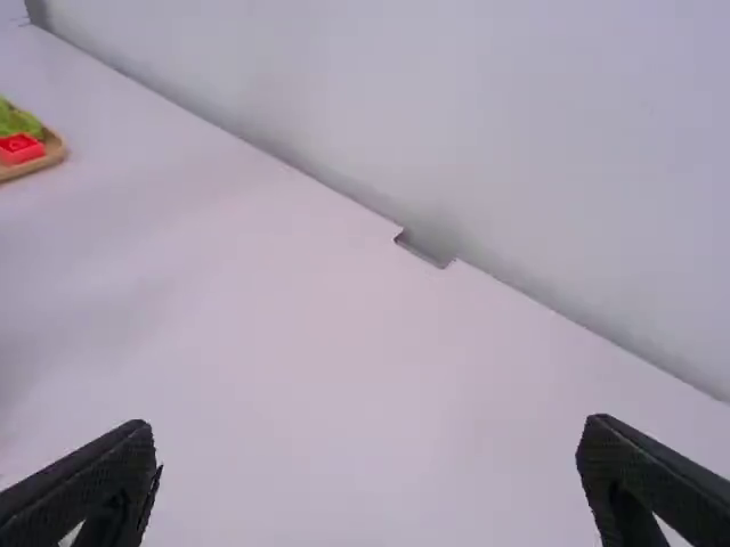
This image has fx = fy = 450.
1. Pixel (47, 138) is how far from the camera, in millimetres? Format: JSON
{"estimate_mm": 496}
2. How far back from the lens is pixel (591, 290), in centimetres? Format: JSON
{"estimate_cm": 45.2}
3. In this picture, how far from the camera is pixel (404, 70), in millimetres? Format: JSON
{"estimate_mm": 446}
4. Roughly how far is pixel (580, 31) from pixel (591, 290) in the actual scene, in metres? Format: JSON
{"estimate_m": 0.238}
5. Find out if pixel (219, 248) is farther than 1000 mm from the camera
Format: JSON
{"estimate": false}
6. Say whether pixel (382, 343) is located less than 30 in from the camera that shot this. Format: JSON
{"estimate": true}
